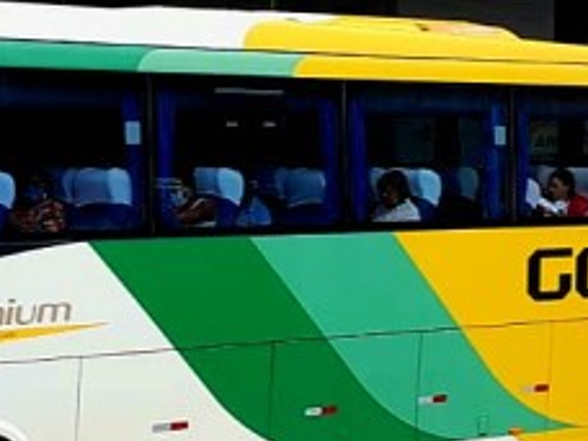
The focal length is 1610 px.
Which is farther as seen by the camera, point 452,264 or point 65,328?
point 452,264

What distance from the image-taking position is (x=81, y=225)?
8627mm

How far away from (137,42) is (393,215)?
2.13 m

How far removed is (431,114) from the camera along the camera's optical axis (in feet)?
34.0

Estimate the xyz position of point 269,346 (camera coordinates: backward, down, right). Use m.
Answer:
(-9.47, 0.74, -0.14)

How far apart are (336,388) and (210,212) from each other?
1.43 metres

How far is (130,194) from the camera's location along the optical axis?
8857 millimetres

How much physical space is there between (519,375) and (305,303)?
197 centimetres

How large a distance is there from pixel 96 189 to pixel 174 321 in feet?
2.89

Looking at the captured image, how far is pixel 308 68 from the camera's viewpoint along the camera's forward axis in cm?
966

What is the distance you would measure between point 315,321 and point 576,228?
7.81ft

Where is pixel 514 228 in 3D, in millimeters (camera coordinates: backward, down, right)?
(-10808, 54, 1451)

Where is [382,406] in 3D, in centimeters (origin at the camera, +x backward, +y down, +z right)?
(-1008, 116, 55)

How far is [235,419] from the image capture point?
9.30 m

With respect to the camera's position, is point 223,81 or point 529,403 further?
point 529,403

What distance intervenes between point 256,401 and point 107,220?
148 centimetres

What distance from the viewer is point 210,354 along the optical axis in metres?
9.17

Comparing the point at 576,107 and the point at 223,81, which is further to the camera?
the point at 576,107

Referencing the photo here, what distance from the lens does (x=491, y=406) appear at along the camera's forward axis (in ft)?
35.2

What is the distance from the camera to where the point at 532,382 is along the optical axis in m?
11.0

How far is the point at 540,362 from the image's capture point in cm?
1099
